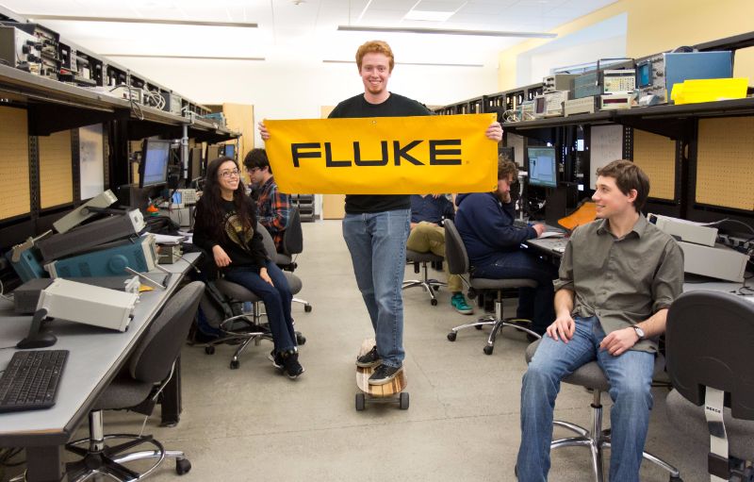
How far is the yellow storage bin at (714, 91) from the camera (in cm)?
252.9
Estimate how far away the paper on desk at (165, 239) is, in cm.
320.9
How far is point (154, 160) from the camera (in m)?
4.051
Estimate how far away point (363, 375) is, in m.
2.799
